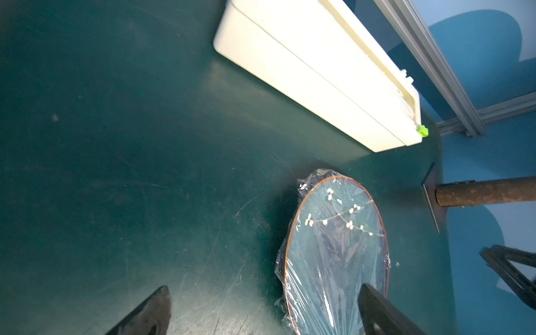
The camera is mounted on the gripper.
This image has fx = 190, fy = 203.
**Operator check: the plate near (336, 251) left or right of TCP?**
right

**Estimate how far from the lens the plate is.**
25.0 cm

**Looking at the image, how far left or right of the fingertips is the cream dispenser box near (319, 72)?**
5.9 cm right

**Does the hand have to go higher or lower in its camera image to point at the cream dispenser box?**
up

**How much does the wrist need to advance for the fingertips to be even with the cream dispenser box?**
16.8 cm

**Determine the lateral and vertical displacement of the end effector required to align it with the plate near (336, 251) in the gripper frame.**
9.5 cm right, 11.1 cm down

